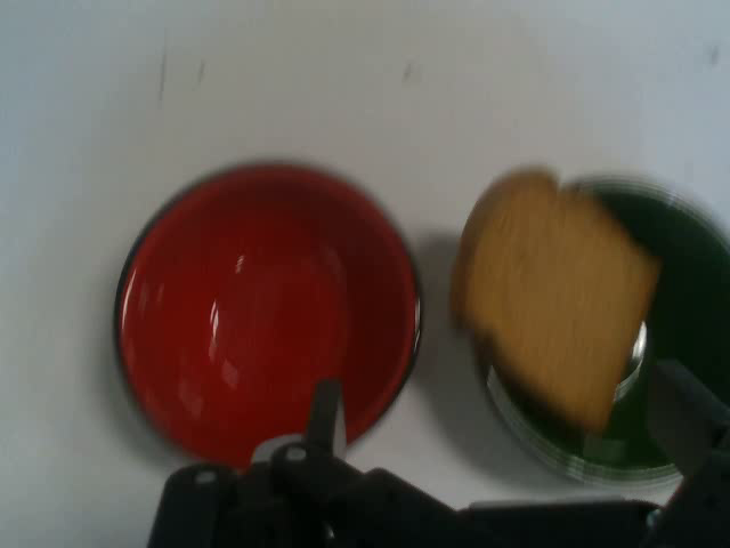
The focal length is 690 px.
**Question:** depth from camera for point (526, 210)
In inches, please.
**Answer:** Approx. 13.1 inches.

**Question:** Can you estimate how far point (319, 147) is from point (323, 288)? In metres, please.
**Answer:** Approx. 0.091 metres.

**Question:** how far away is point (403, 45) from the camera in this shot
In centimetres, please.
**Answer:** Approx. 43.4 centimetres.

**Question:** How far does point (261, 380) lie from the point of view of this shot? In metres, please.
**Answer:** Approx. 0.377 metres.

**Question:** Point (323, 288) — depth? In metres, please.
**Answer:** Approx. 0.387 metres.

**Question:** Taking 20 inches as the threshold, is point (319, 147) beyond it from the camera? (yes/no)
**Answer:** No.

